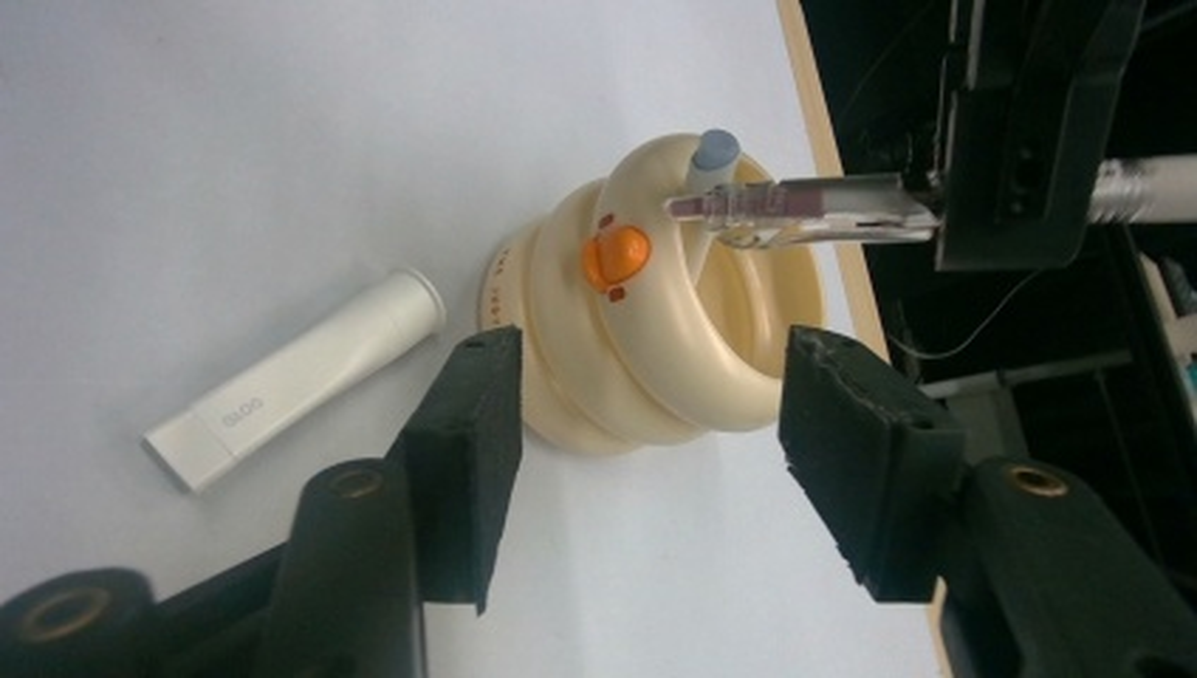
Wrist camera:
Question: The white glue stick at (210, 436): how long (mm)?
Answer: 87 mm

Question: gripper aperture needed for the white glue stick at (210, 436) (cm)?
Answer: 1.8 cm

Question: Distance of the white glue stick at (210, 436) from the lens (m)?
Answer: 0.155 m

